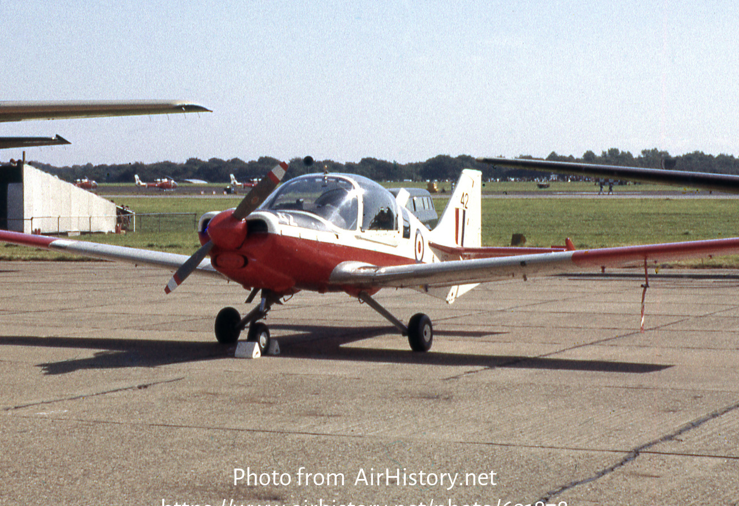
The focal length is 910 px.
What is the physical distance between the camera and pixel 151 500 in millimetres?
5385

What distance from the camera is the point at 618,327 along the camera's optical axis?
13958mm

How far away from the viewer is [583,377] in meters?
9.69

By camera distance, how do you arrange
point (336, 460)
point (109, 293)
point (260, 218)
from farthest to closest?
1. point (109, 293)
2. point (260, 218)
3. point (336, 460)

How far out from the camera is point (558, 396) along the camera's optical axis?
8683 millimetres

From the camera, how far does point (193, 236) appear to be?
40418 millimetres

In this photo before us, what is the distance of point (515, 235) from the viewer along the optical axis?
26.8 metres

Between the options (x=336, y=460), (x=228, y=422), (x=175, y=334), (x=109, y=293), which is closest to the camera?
(x=336, y=460)

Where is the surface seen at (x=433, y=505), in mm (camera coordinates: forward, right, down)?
(5313, 371, 1476)

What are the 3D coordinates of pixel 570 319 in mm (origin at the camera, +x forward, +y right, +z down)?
(15002, 3323, 1093)

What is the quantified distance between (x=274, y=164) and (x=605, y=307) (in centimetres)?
805

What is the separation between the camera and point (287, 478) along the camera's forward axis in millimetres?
5878

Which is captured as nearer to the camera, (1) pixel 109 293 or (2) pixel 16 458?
(2) pixel 16 458

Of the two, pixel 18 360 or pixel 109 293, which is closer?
pixel 18 360

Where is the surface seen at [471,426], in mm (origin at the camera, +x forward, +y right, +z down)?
(7413, 828, 1418)

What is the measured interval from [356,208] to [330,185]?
1.54 feet

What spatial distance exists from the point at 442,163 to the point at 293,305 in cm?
1398

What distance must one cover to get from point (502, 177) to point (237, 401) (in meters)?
23.0

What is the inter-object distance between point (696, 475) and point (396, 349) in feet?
21.2

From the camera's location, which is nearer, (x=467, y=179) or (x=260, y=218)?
(x=260, y=218)

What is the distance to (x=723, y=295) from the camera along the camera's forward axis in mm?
18334

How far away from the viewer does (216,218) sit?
10.7 metres

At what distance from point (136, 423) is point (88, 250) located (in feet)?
21.7
